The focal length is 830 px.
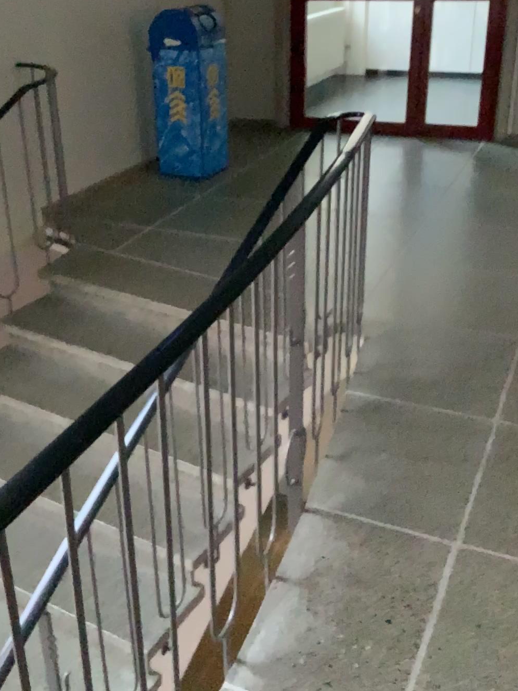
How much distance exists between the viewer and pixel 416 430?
287 centimetres

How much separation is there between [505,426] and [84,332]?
205cm

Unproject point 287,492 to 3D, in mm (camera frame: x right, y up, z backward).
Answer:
(81, -418, -2421)

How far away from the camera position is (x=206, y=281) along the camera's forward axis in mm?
4047

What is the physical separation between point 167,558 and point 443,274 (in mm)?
2586

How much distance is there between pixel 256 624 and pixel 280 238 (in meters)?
0.96

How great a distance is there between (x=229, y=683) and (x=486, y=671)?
58 cm

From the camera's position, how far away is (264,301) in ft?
8.91

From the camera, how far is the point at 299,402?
92.5 inches

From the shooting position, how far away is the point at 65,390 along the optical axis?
3936mm

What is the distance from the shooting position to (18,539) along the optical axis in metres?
3.24

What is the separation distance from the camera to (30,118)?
471 cm

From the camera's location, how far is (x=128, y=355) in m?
3.89

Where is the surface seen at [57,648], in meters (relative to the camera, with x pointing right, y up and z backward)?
(-0.67, -1.00, -2.81)

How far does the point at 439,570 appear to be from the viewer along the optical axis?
88.9 inches

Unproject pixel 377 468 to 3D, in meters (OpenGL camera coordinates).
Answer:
(0.37, -0.39, -2.67)
